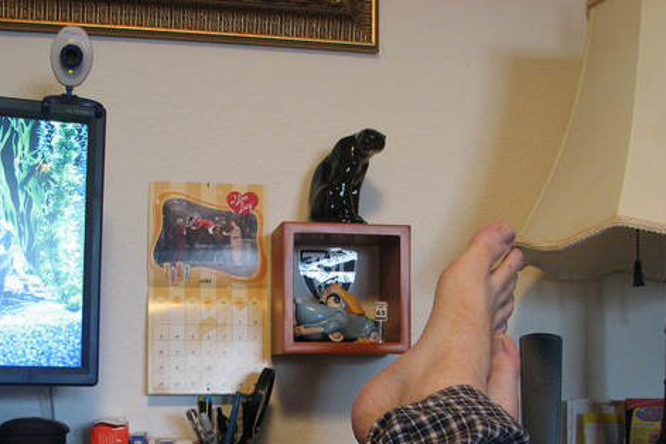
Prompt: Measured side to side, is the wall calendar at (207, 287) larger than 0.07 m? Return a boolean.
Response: true

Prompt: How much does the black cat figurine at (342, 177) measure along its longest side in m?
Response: End to end, the black cat figurine at (342, 177) spans about 0.13 m.

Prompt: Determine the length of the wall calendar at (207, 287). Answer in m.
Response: The length of the wall calendar at (207, 287) is about 0.26 m.

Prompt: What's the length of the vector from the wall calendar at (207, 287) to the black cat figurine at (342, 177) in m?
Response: The Euclidean distance from the wall calendar at (207, 287) to the black cat figurine at (342, 177) measures 0.22 m.

